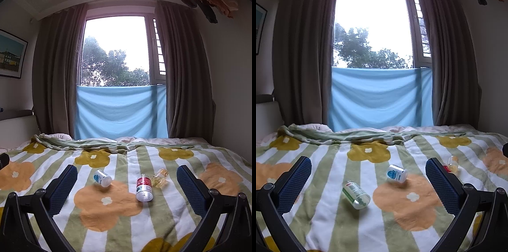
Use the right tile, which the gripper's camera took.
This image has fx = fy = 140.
Which one is deeper in the image, the flowered blanket located at (347, 227) or the blue cloth located at (380, 98)?
Answer:
the blue cloth
Quick one: the blue label located at (391, 173) nearer the lens than pixel (286, 118)?
Answer:
yes
Can you tell how far pixel (346, 127) is from the camera?
Answer:
133.9 cm
Of the two, pixel (483, 92) and pixel (418, 173), which is closest to the camera?
Answer:
pixel (418, 173)
What is the depth value of pixel (426, 68)?
Answer:
131.8 cm
how far away is pixel (307, 45) from the camera in this shot
Answer:
89.6 cm
